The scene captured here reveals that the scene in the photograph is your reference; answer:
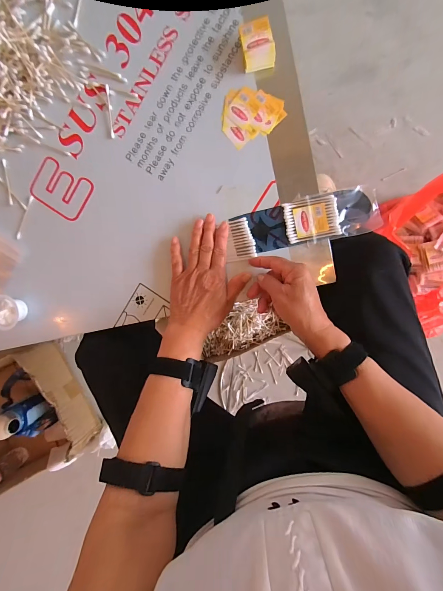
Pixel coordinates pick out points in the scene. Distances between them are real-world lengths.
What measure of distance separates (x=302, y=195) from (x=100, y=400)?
42.6cm

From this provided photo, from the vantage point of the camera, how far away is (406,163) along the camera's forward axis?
0.779m

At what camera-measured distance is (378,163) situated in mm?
783

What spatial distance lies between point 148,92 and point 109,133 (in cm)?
8.2

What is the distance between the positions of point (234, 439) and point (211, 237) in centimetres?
28.3

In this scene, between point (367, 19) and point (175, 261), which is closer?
point (175, 261)

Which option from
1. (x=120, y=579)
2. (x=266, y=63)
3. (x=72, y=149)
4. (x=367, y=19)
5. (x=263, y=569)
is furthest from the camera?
(x=367, y=19)

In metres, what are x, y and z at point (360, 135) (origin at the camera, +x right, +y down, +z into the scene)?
(0.406, -0.468, 0.789)

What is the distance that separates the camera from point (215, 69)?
1.251 ft

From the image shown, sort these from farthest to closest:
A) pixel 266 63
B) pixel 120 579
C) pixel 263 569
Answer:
1. pixel 266 63
2. pixel 120 579
3. pixel 263 569

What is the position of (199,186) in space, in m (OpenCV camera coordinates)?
(-0.032, -0.160, 0.395)

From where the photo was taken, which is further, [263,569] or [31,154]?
[31,154]

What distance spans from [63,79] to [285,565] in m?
0.596

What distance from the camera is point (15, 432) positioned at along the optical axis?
29.50 inches

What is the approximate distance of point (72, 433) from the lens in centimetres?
77.4

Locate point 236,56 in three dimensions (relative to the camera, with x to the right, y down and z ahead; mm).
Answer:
(20, -333, 376)

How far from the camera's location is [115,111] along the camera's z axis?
39.7cm

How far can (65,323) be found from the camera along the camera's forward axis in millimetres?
469

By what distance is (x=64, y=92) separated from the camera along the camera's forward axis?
15.60 inches

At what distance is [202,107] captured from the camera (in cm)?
38.8

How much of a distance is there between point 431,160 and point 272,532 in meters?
0.991

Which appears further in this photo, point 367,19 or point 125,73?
point 367,19

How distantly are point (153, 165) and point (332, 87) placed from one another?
71.8 centimetres
